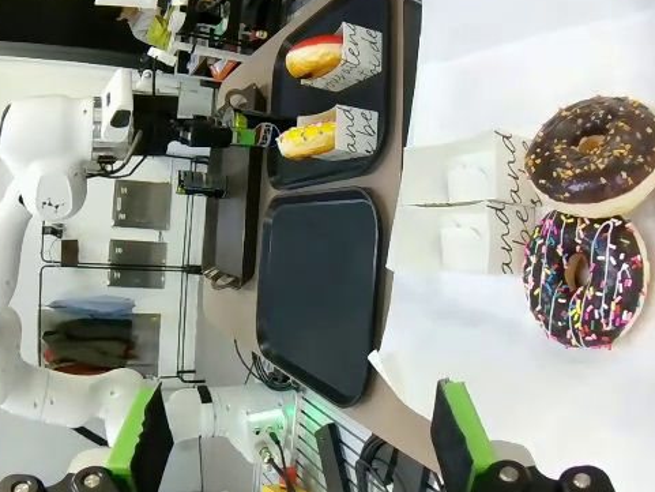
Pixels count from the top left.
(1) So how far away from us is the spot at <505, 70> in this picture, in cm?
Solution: The camera is 38.2 cm from the spot at <505, 70>.
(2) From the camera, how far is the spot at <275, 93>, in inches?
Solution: Somewhere near 32.7 in.
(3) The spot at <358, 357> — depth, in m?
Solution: About 0.570 m.
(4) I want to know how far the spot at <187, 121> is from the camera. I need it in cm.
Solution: Approximately 63.7 cm.
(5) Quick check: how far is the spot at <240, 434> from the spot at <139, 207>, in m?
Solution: Around 3.024 m.
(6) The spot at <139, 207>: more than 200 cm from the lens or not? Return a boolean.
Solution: true
